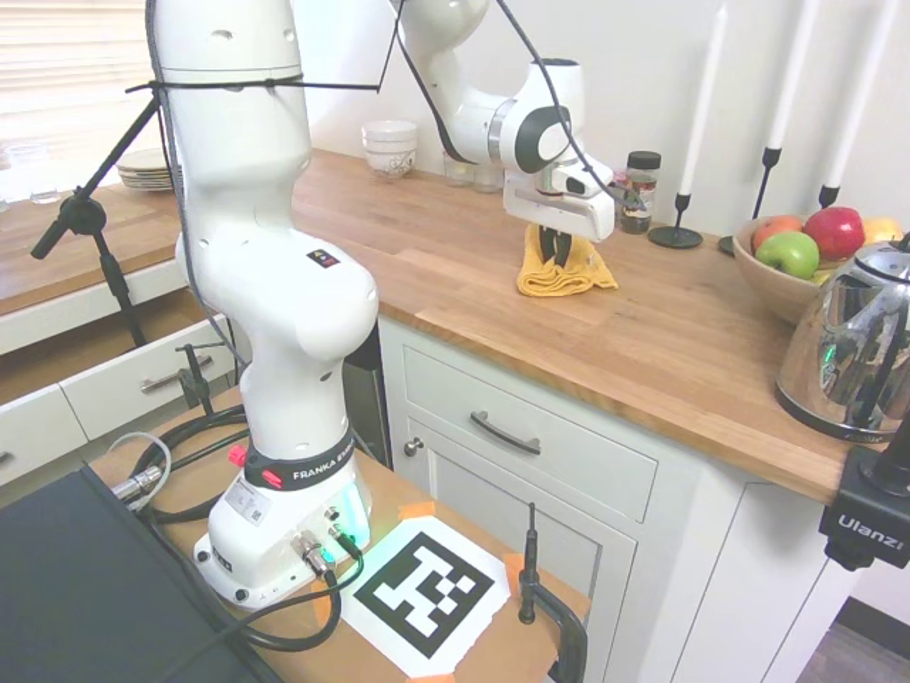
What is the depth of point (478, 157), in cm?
78.1
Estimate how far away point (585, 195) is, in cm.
81.2
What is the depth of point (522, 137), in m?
0.72
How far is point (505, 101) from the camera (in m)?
0.74
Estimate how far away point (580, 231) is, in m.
0.87
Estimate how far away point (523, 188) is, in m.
0.91
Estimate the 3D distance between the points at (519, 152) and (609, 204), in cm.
18.6
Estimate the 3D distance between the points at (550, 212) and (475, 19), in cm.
36.4
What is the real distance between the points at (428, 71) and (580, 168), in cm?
26.6
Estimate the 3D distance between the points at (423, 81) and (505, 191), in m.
0.27
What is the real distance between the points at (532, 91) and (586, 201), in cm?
17.6
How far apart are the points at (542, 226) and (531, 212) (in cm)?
3.1
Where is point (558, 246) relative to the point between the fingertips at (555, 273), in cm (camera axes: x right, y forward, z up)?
-0.5, -5.3, 3.9
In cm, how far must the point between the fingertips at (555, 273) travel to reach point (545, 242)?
6.6
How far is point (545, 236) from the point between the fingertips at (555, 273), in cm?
7.6
